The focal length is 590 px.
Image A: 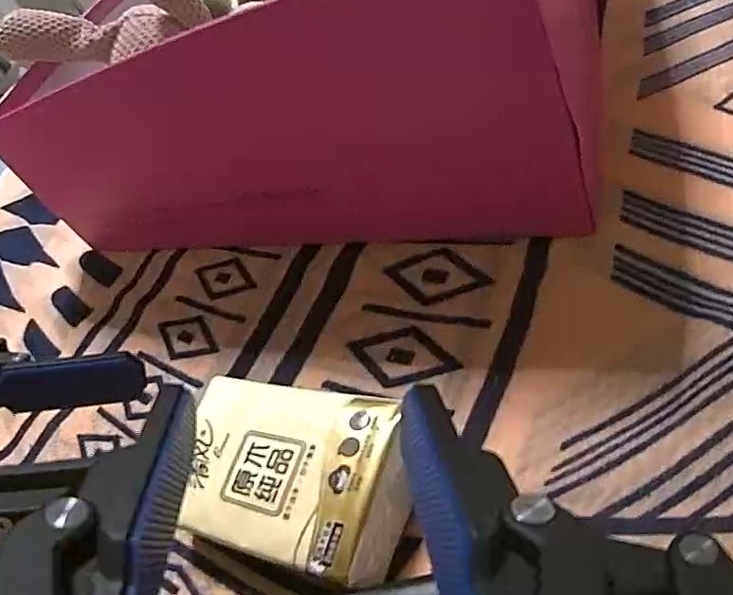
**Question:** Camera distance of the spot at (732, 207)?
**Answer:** I'd say 6.6 inches.

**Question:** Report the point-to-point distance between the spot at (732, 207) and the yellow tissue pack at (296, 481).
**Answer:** 6.4 inches or so.

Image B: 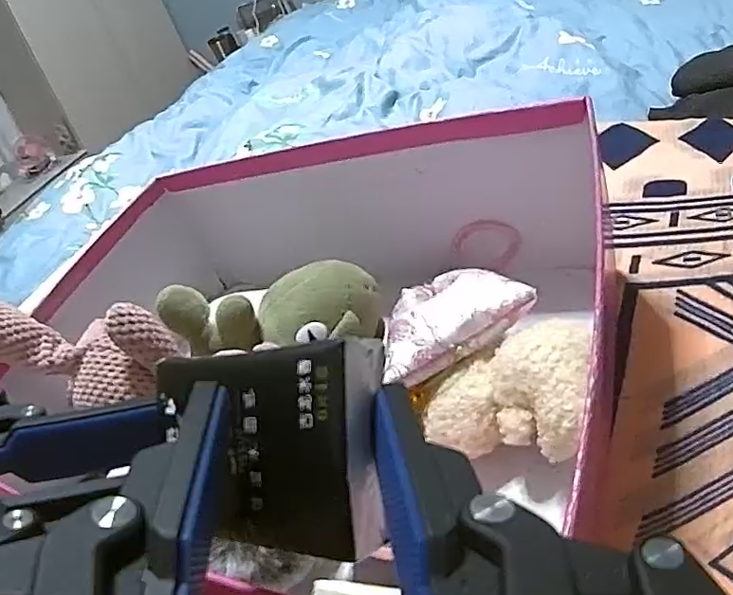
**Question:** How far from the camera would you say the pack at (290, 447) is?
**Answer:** It's roughly 4.7 inches from the lens.

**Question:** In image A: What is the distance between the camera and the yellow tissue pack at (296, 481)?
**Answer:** Looks like 6.0 inches.

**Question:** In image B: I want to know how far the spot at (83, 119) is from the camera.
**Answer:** 91.5 inches.

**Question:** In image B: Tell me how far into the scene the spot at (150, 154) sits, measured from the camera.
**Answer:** Depth: 46.9 inches.

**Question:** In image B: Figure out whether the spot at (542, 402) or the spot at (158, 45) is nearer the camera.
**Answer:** That's the spot at (542, 402).

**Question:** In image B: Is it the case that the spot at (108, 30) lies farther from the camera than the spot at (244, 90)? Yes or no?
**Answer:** yes

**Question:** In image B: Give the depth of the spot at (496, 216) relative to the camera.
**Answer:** 12.6 inches.

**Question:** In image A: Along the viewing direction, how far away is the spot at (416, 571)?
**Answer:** Its depth is about 5.9 inches.

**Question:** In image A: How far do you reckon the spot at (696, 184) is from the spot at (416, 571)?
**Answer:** I get 6.1 inches.

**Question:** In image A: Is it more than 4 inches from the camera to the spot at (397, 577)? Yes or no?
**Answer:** yes

